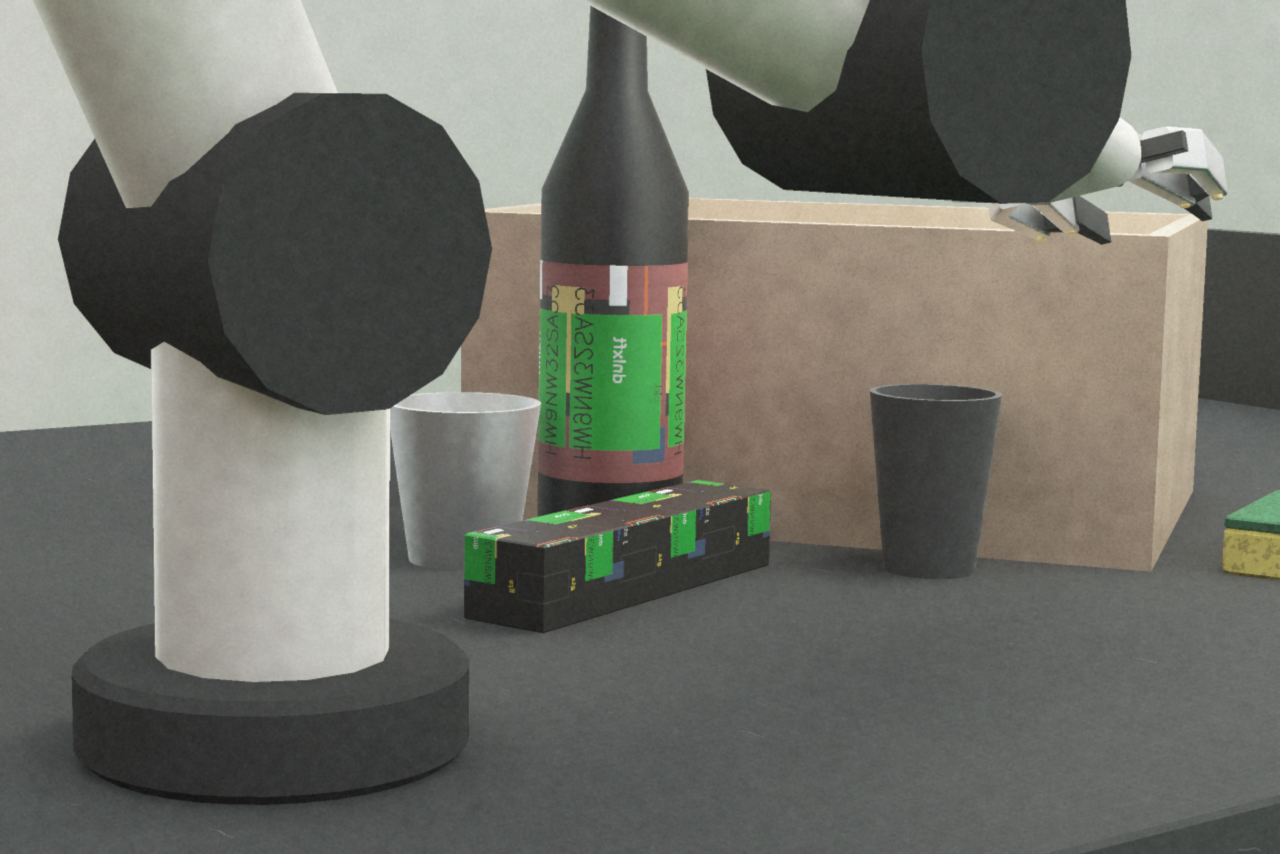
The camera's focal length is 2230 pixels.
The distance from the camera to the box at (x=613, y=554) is one hundred two centimetres.
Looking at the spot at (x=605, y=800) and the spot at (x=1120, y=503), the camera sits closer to the spot at (x=605, y=800).
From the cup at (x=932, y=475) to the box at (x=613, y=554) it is eighteen centimetres.
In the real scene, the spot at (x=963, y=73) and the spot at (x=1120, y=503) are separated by forty-three centimetres, point to point.
